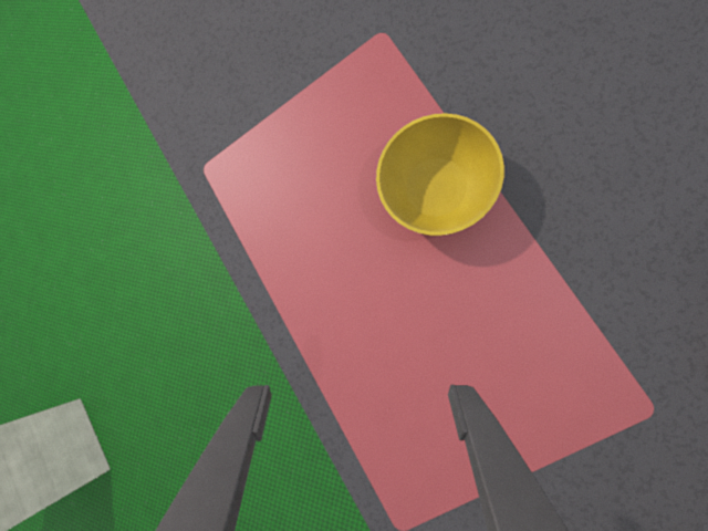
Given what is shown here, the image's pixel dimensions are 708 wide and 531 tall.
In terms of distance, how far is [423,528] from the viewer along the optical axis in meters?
0.322

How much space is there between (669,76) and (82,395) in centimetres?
195.7

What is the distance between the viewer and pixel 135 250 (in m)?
1.348

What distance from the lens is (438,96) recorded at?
1.127ft

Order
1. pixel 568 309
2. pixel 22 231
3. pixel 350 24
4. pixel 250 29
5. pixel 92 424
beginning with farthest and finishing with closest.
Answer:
pixel 22 231
pixel 92 424
pixel 250 29
pixel 350 24
pixel 568 309

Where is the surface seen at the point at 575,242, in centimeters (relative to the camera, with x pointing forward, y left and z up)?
(30.7, -21.5, 2.2)

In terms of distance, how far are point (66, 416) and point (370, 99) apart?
1.701m

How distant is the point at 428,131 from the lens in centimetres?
31.4

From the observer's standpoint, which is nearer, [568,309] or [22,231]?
[568,309]

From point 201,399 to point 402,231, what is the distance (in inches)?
48.81

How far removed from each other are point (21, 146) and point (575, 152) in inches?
88.07

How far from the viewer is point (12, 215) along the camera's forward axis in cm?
151.4

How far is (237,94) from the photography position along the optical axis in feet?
1.306

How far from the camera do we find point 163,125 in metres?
0.420

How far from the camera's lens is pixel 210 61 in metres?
0.410

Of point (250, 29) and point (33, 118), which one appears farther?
point (33, 118)

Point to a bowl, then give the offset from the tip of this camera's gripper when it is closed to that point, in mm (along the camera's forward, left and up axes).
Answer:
[439,174], offset (205, -88, 147)

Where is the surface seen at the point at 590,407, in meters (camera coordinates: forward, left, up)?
(0.296, -0.221, -0.133)
